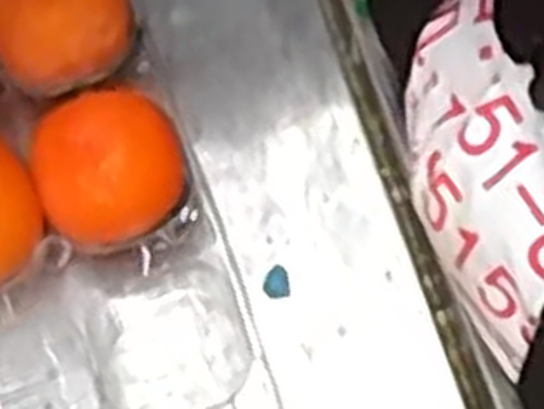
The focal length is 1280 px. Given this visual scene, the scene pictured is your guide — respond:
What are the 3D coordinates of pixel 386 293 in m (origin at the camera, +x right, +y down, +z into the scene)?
(0.041, 0.032, 0.466)

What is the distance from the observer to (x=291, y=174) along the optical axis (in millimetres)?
488

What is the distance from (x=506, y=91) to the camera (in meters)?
0.37

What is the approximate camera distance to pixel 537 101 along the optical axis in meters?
0.36

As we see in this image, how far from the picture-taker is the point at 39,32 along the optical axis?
469 millimetres

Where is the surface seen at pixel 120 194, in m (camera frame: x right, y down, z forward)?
(-0.053, -0.004, 0.443)

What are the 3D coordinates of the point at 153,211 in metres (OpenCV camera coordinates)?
(-0.042, 0.002, 0.451)

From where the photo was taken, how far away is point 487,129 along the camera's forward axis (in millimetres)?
372

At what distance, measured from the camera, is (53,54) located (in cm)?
47.1

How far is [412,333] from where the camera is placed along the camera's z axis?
460mm

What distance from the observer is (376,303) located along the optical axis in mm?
465

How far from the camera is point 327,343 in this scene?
0.46 metres
